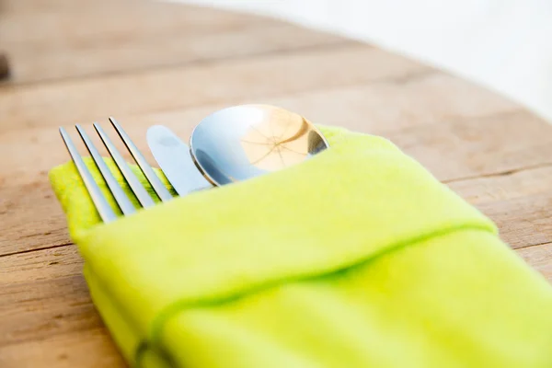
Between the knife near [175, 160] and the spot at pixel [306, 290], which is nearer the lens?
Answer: the spot at pixel [306, 290]
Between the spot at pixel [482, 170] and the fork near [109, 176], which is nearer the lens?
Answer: the fork near [109, 176]
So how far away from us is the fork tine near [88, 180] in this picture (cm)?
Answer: 30 centimeters
